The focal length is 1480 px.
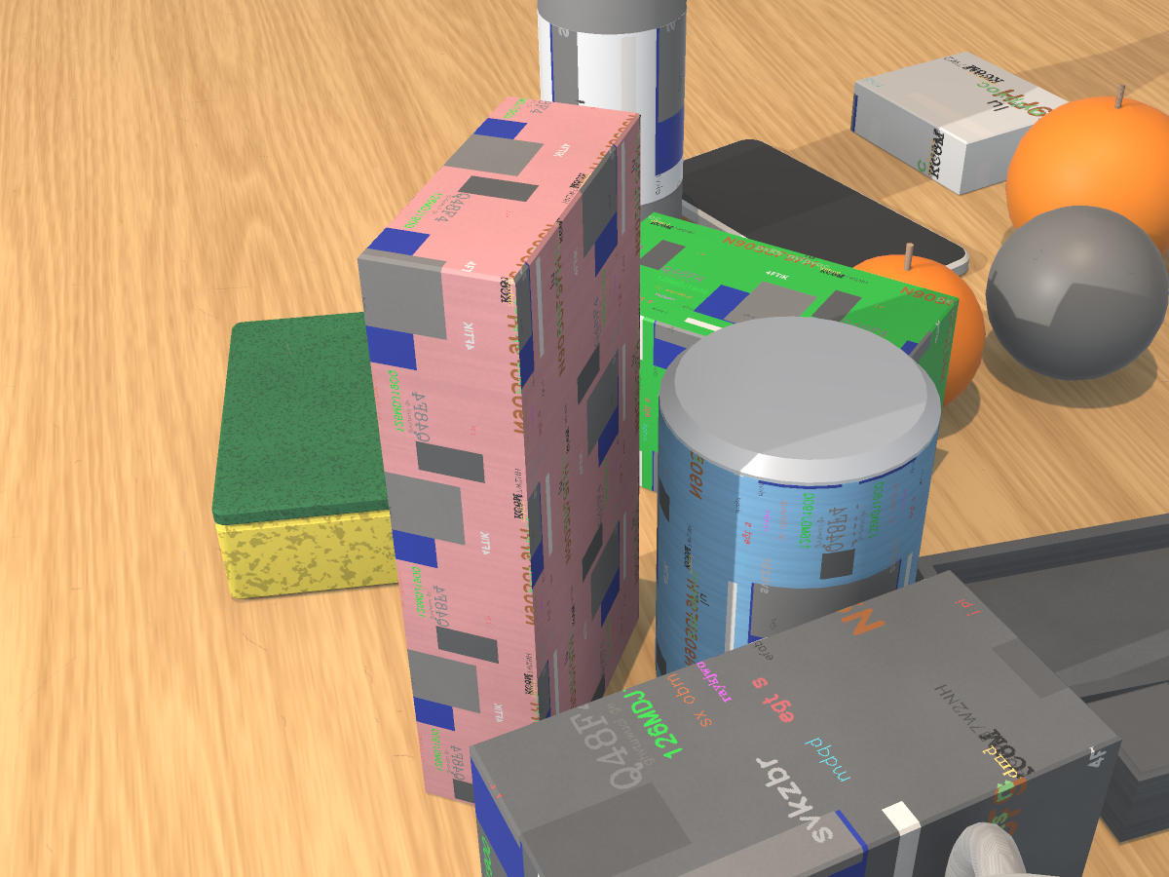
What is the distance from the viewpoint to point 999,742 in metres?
0.336

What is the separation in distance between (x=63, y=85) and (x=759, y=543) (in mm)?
606

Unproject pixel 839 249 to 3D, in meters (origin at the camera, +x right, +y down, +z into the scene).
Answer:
(0.112, -0.083, 0.648)

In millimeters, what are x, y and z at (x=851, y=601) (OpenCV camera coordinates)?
(70, 43, 389)

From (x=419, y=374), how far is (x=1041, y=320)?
0.298 metres

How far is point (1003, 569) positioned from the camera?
48.3 centimetres

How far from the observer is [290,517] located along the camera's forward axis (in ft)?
1.535

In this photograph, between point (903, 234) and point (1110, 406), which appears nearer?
point (1110, 406)

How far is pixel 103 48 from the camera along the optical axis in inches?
34.26

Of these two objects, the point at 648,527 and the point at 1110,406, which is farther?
the point at 1110,406

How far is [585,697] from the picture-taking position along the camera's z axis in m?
0.428

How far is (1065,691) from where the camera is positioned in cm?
34.8

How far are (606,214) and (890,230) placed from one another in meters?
0.332

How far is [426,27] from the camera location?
88.6cm

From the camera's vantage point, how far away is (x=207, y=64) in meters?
0.847

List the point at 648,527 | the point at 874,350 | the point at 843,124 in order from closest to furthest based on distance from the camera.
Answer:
the point at 874,350 → the point at 648,527 → the point at 843,124

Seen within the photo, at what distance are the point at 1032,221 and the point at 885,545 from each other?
229 mm
